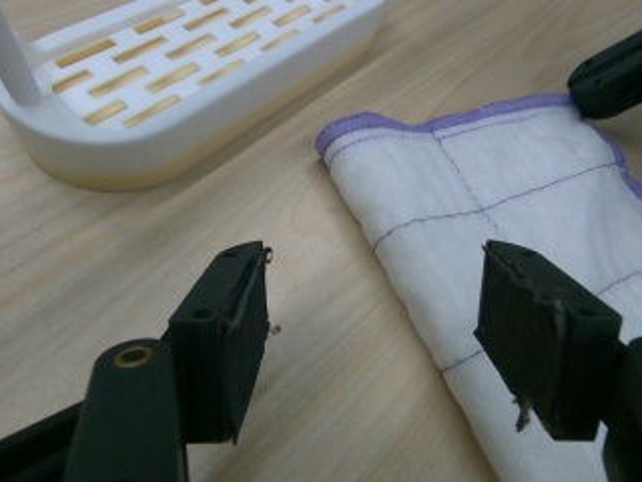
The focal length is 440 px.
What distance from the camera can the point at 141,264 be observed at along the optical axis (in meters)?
0.137

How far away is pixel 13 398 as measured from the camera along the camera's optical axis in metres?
0.114

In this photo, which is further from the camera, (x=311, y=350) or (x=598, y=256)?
(x=598, y=256)

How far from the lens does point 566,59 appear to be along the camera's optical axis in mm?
234

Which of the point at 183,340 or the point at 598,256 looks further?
the point at 598,256

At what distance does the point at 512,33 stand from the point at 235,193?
0.612 feet

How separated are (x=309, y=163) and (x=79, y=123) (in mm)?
76

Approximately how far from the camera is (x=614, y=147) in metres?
0.194

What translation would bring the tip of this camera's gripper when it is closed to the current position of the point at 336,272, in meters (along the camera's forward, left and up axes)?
(0.033, 0.010, -0.003)

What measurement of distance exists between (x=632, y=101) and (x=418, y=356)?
5.96 inches

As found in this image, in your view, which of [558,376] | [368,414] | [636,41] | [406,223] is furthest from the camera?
[636,41]

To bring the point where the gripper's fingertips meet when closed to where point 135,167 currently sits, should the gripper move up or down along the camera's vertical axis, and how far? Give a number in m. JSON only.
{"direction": "up", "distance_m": 0.030}

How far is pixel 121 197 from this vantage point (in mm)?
146

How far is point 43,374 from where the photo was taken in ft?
0.385

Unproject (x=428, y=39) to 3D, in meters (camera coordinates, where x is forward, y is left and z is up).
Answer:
(0.218, -0.055, 0.102)

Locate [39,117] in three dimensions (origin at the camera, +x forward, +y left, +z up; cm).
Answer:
(12.6, 7.9, 3.5)

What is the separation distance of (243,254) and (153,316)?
54 mm

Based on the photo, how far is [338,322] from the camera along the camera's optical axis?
0.453ft

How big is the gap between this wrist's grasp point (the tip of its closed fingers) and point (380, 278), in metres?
0.036

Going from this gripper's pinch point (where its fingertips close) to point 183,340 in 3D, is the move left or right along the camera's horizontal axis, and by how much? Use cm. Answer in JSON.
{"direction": "left", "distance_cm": 3.6}

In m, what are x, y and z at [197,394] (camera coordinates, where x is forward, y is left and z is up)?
(0.070, 0.020, -0.025)

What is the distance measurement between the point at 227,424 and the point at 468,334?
8.8 cm

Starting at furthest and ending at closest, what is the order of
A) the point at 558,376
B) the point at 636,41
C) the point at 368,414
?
the point at 636,41 > the point at 368,414 > the point at 558,376

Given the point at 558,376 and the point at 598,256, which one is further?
the point at 598,256

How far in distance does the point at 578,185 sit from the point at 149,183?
0.163m

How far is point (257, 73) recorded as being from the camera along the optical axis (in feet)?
0.496

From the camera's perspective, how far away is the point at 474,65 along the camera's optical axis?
21.5cm
